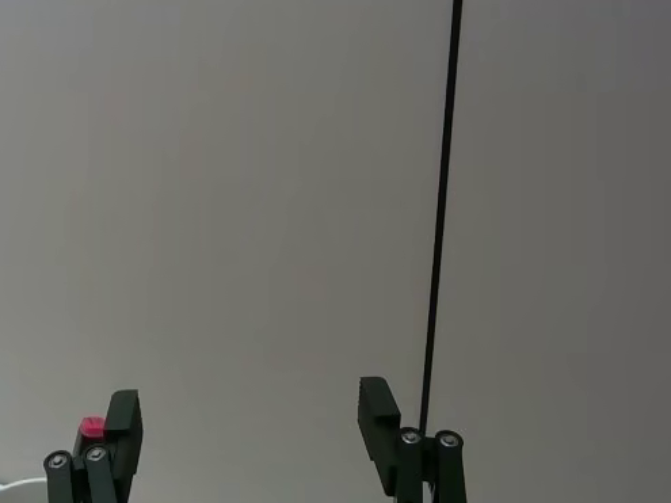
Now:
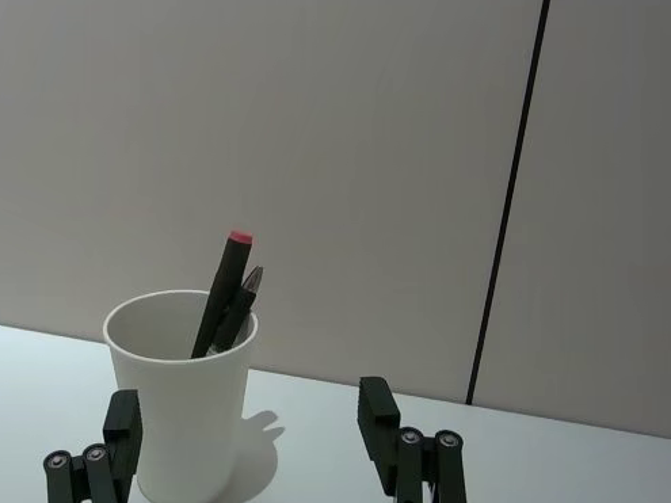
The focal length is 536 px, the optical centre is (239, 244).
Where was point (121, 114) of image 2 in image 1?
[1, 242]
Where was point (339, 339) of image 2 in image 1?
[254, 494]
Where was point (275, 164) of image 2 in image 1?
[165, 303]
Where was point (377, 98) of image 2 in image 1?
[265, 236]
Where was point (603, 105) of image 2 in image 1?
[524, 253]
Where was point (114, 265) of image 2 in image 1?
[13, 397]
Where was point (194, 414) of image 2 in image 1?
out of view
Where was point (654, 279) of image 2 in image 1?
[607, 452]
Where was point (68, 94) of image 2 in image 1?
out of view
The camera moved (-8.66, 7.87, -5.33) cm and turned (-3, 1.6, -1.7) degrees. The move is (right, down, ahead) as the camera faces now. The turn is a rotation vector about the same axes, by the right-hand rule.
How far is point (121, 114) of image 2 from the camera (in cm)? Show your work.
In image 1: (1, 242)
Lens distortion: small
Without the rotation = (1, 242) rotated by (3, -1.6, 1.7) degrees = (-17, 206)
Shift in x = -17 - 121 = -138 px
Pixels from centre = -17 - 239 = -256 px
Depth = (focal length * move right - pixels from centre * move ahead) / shift = (536 * (-8.66) - (-256) * (-5.33)) / (-138) = (-4641.76 - 1364.48) / (-138) = -6006.24 / (-138) = 43.5 cm
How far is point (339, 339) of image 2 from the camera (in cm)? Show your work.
In image 1: (254, 494)
Lens distortion: small
Without the rotation = (254, 494) rotated by (3, -1.6, 1.7) degrees = (232, 461)
Shift in y = 461 - 339 = 122 px
Pixels from centre = 461 - 244 = 217 px
Depth = (focal length * move down - pixels from centre * move ahead) / shift = (536 * 7.87 - 217 * (-5.33)) / 122 = (4218.32 - (-1156.61)) / 122 = 5374.93 / 122 = 44.1 cm
